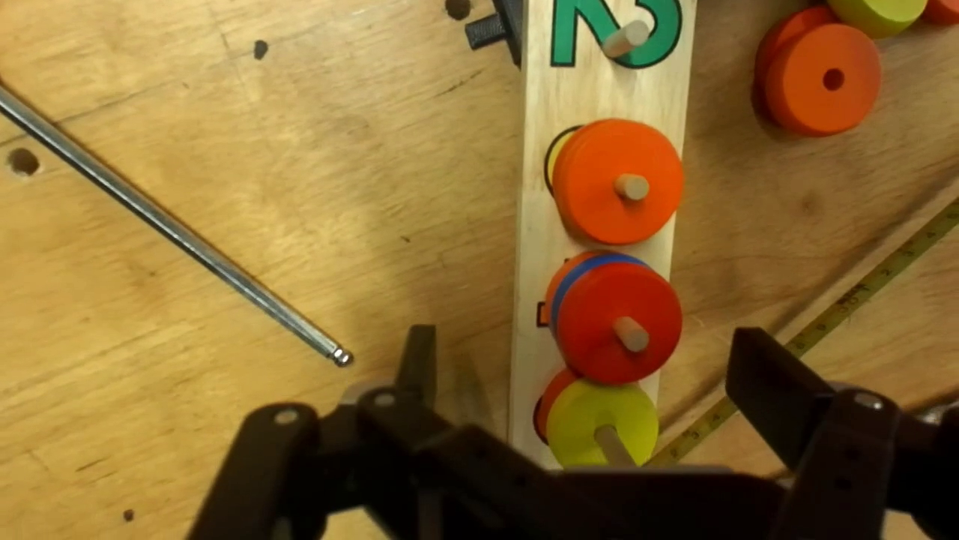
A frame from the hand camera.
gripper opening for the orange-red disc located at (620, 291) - 0.04 m
